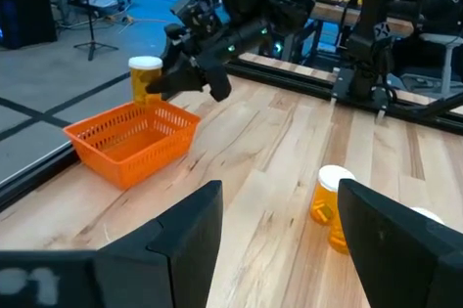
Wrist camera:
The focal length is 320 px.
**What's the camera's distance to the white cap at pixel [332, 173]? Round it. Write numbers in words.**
thirty-eight centimetres

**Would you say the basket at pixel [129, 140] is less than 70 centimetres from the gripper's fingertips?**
yes

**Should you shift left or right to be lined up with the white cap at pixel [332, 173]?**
right

